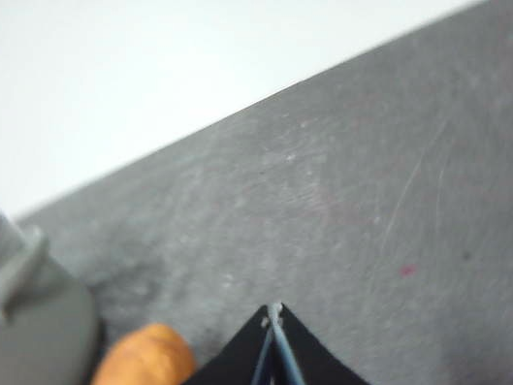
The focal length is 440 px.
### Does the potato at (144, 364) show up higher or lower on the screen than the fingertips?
In the shot, the potato at (144, 364) appears lower than the fingertips.

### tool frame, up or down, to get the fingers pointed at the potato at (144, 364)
In gripper coordinates, pointing straight at the potato at (144, 364) requires the gripper to move down.

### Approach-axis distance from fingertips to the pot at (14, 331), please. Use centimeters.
The remaining forward travel before the fingers are even with the pot at (14, 331) is 14.1 centimeters.

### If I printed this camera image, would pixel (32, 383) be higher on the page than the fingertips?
No.

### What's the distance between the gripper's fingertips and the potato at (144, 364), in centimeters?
From the end effector fingertips to the potato at (144, 364) it is 16.1 centimeters.

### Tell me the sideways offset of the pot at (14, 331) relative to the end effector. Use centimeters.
The sideways correction needed to align the end effector with the pot at (14, 331) is 17.7 centimeters to the left.

